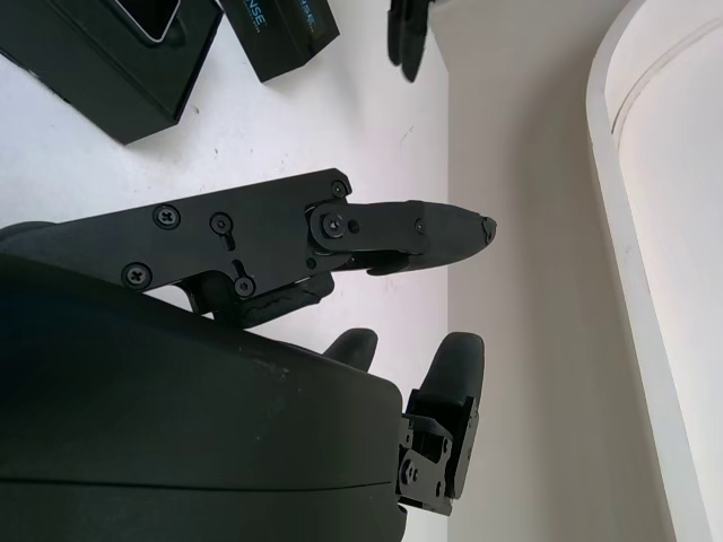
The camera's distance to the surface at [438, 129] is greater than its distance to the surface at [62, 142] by 22 in.
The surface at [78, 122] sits 8 in from the camera.
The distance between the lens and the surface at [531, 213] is 28 in.
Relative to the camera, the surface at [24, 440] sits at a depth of 2 in.
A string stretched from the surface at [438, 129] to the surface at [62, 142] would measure 25 in.
